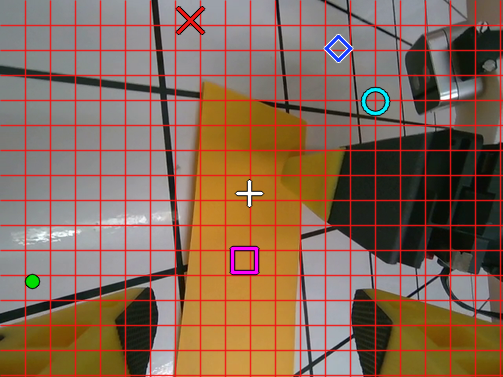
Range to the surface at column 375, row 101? 12.7 in
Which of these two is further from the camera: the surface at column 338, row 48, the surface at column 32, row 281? the surface at column 338, row 48
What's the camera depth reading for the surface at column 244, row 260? 8.0 in
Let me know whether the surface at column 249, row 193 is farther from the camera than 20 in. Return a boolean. false
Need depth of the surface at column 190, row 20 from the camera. 7.2 in
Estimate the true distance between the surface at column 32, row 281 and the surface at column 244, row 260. 4.5 in
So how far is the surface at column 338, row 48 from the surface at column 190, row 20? 6.1 in
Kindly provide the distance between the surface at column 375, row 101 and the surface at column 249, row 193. 7.8 in
